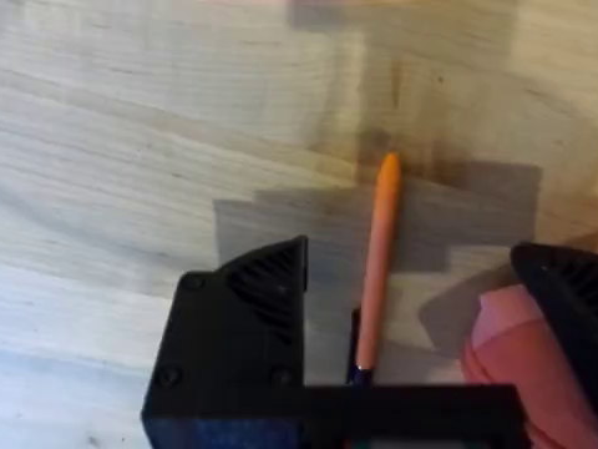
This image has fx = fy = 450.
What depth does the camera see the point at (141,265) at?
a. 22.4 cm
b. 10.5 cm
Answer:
a
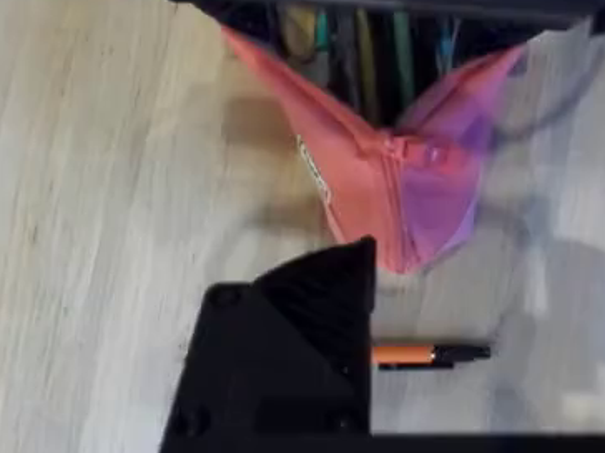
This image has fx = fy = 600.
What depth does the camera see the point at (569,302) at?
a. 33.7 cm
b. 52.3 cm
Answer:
a
